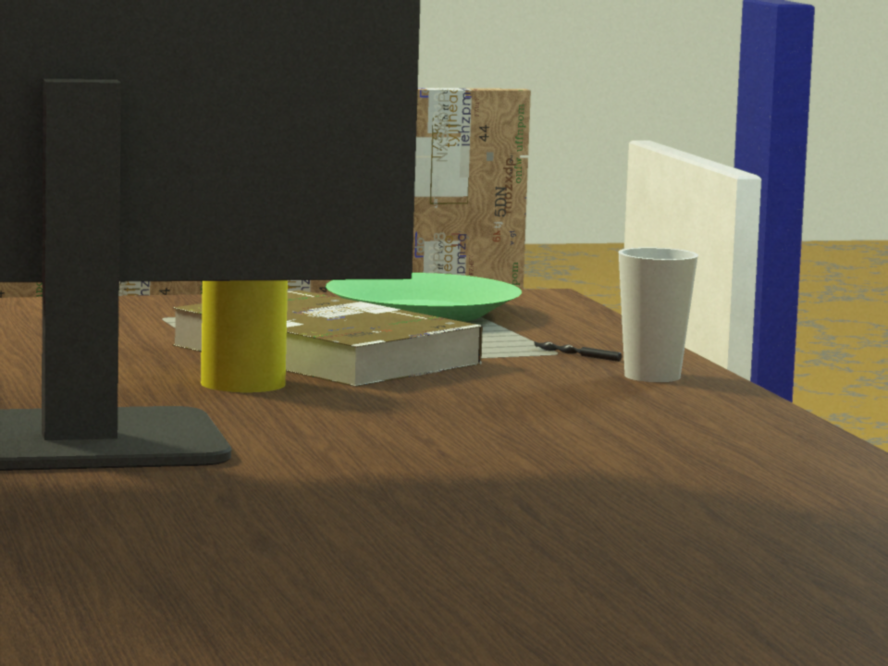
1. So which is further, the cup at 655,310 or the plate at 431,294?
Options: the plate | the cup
the plate
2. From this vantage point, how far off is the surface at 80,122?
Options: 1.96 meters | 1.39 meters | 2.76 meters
1.96 meters
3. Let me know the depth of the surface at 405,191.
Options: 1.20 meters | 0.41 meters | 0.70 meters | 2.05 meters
2.05 meters
